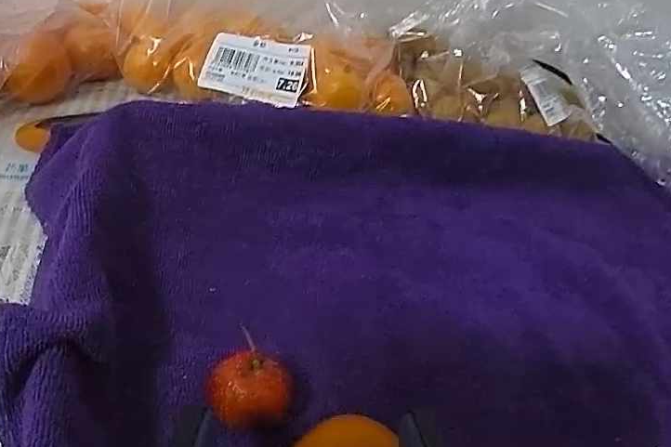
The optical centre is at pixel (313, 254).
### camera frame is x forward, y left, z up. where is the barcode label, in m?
[0.296, 0.028, 0.112]

